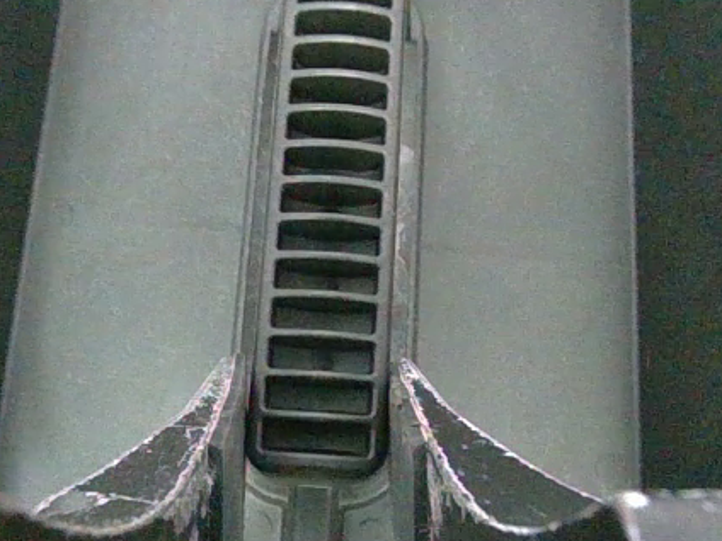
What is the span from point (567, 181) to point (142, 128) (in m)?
0.134

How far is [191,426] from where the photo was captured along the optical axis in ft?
0.338

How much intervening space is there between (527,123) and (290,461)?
135mm

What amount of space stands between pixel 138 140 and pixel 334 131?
0.279 ft

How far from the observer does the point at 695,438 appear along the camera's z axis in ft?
0.585

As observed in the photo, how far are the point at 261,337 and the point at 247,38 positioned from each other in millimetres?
116

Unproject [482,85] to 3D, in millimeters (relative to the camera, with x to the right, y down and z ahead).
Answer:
(38, -58, 213)

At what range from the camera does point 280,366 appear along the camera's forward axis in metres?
0.135

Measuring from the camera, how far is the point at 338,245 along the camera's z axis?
0.481ft

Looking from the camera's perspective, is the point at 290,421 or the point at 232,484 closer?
the point at 232,484

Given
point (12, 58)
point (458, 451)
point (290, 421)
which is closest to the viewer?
point (458, 451)

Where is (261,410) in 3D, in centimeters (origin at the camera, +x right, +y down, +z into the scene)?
(-2.0, 2.7, 12.9)

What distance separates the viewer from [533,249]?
0.683ft

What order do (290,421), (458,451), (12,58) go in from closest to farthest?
1. (458,451)
2. (290,421)
3. (12,58)

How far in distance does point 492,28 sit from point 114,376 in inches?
6.30

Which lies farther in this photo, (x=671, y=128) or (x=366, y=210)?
(x=671, y=128)

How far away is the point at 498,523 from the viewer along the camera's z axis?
0.198 feet

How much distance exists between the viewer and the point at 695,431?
0.585 feet

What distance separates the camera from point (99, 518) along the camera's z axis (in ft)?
0.216

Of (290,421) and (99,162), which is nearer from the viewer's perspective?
(290,421)

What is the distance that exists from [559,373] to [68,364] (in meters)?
0.151

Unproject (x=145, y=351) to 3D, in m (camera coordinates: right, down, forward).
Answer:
(-0.066, 0.025, 0.200)

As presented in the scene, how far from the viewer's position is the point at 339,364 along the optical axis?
136 mm
